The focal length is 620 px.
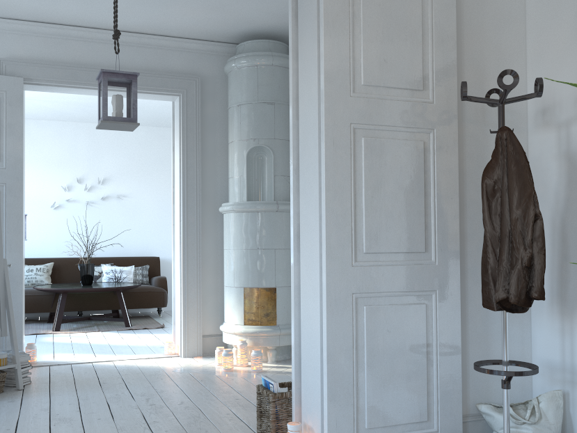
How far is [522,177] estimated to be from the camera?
2459 mm

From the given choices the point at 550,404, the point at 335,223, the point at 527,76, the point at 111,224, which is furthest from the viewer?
the point at 111,224

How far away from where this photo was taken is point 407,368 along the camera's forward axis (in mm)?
2667

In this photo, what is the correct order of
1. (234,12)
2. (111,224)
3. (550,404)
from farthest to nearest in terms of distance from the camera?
(111,224), (234,12), (550,404)

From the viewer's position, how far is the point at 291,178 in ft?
9.58

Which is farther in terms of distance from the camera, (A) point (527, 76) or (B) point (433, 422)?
(A) point (527, 76)

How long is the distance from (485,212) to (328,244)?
641 millimetres

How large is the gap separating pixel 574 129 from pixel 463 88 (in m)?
0.61

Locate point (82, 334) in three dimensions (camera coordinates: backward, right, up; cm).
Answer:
(-687, -232, -133)

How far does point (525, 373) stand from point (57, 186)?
7770 mm

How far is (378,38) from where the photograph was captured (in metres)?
2.69

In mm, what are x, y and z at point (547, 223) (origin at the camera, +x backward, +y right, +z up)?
(-2944, 1225, -32)

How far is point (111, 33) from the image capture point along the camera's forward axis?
17.2 ft

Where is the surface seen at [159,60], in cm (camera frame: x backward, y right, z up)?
(-548, -115, 138)

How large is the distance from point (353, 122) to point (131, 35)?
334cm

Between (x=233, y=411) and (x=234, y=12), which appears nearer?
(x=233, y=411)

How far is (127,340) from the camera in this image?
21.1 ft

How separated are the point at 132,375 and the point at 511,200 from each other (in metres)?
3.25

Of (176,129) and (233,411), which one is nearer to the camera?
(233,411)

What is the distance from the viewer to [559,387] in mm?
2854

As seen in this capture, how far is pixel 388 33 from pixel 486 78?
23.7 inches

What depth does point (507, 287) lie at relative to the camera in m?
2.44

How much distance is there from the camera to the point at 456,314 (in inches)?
109
